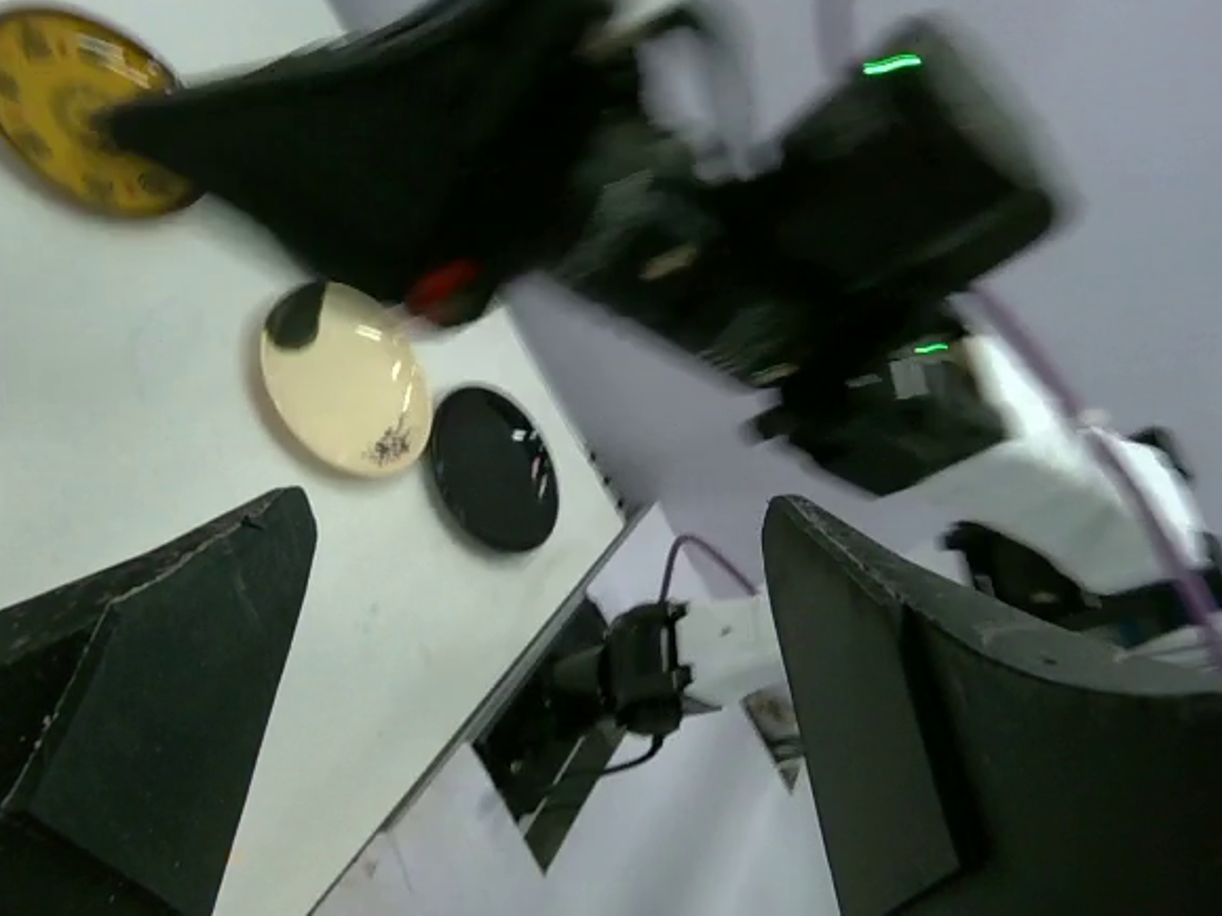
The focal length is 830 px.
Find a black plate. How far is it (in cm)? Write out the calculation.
Location: (490, 465)
Edges: (456, 391), (527, 549)
Size in the image = √((527 − 456)² + (549 − 391)²) = 173 px
Actual size ≈ 14.6 cm
Distance from the camera = focal length × actual size / size in the image = 830 × 14.6 / 173 = 70.0 cm
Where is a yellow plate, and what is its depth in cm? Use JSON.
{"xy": [64, 83], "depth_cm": 52.2}
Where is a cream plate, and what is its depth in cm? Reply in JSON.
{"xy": [345, 376], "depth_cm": 61.7}
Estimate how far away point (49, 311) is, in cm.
46.4
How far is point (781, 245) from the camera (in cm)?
23.0
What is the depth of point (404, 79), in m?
0.19
